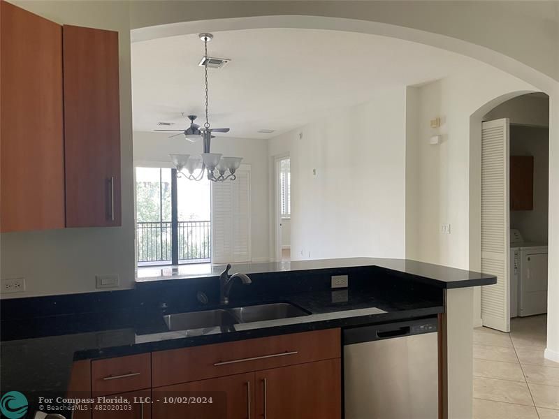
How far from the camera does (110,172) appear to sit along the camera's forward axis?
1.85m

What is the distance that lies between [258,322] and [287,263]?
3.15 feet

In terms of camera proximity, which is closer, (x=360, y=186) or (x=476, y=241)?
(x=476, y=241)

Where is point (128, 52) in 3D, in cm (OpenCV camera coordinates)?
(-79, -82, 208)

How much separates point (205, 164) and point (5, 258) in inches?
97.4

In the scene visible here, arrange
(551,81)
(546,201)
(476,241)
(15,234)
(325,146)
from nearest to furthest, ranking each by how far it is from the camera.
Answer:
(15,234) → (551,81) → (476,241) → (546,201) → (325,146)

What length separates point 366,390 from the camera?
196cm

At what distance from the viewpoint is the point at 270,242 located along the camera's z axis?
9125 mm

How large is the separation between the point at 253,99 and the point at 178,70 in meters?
1.43

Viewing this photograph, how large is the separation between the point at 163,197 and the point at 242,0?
6606 millimetres

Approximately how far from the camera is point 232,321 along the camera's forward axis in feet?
7.38

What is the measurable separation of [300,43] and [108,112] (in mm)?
2215

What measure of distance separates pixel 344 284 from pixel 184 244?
660 cm

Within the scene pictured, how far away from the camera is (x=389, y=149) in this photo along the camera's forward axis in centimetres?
514

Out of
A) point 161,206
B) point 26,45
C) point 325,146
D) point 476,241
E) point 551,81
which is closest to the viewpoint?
point 26,45

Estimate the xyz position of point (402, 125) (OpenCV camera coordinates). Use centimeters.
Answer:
(152, -104, 493)

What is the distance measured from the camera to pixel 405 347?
80.7 inches

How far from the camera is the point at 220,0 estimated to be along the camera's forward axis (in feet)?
7.39

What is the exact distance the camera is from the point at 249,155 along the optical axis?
29.4 ft

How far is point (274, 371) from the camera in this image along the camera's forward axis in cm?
180

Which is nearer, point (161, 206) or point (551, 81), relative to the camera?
point (551, 81)

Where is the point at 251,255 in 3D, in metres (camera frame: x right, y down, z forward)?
(-0.62, 1.03, 8.98)

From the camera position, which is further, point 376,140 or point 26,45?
point 376,140
